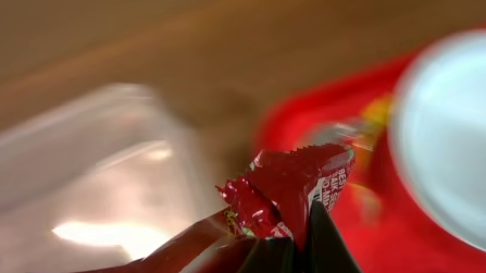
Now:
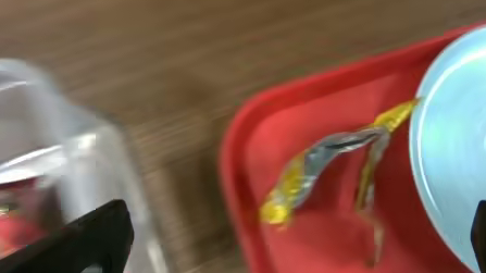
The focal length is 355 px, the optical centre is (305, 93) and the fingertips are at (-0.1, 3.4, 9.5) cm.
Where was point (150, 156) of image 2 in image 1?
[211, 149]
